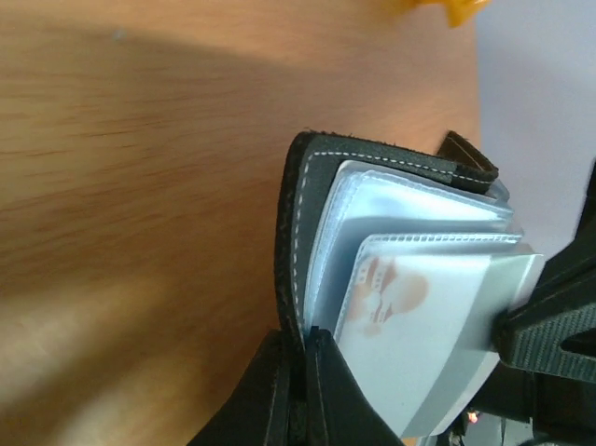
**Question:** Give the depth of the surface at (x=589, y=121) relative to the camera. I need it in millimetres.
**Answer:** Around 521 mm

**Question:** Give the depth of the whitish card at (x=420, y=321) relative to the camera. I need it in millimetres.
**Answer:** Around 97 mm

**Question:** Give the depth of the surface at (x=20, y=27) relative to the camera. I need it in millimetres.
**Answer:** Around 76 mm

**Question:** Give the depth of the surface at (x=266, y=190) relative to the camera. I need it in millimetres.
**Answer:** Around 144 mm

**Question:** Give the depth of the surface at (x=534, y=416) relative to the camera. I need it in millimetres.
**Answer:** Around 348 mm

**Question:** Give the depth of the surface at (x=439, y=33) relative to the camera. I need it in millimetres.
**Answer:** Around 374 mm

